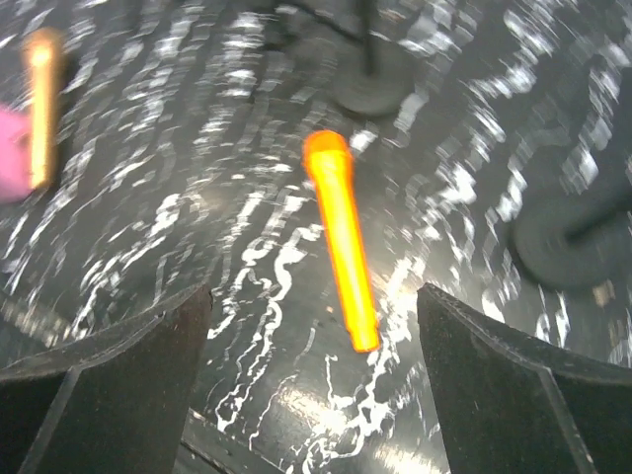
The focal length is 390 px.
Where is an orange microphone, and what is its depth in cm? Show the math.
Location: (328, 155)
Endpoints: (323, 131), (358, 352)
Span in the image = sqrt((358 - 323)^2 + (352 - 131)^2) = 224 px
Real span ≈ 23.3 cm
Distance from the camera = focal length * real span / span in the image = 390 * 23.3 / 224 = 40.6 cm
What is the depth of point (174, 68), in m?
0.534
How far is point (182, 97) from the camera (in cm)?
52.0
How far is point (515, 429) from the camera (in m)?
0.075
